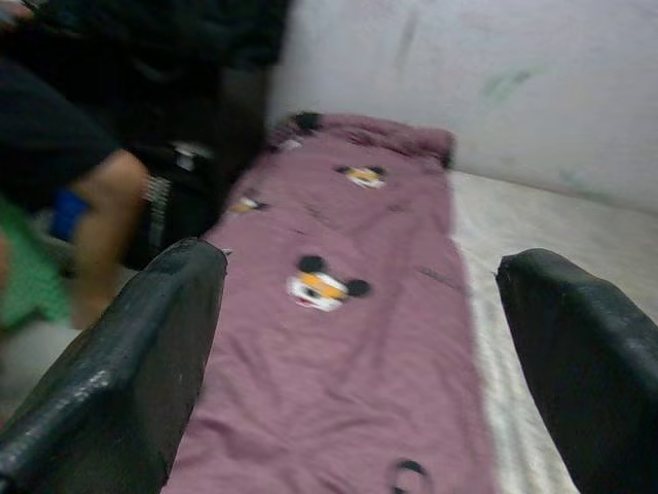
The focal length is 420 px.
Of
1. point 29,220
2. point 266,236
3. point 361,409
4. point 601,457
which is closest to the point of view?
point 601,457

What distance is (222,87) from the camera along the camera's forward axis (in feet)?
3.401

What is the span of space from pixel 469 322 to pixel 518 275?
2.137 feet

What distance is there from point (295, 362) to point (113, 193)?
1.928 ft

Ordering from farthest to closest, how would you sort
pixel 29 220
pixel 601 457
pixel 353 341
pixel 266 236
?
1. pixel 29 220
2. pixel 266 236
3. pixel 353 341
4. pixel 601 457

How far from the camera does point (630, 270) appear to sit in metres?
0.970

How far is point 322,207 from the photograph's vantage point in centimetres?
94.2

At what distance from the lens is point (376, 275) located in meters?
0.756

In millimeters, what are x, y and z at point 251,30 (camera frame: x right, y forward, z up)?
(-176, 953, 483)

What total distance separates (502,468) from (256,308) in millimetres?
384

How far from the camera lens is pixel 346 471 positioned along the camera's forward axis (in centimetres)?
44.2

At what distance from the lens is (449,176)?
1.319 metres

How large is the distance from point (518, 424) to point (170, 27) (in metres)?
1.003

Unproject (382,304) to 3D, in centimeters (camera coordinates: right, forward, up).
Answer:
(8.8, 68.4, -9.9)

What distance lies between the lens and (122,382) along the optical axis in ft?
0.186

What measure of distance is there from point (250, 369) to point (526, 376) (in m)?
0.484

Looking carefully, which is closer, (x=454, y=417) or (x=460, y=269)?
(x=454, y=417)

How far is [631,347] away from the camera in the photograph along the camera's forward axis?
0.202 ft

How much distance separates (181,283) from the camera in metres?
0.073

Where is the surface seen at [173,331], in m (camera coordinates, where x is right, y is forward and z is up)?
(-0.026, 0.070, -0.015)

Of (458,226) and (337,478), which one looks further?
(458,226)

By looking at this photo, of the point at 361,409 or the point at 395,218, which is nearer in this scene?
the point at 361,409

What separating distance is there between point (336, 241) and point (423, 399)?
38.0 cm
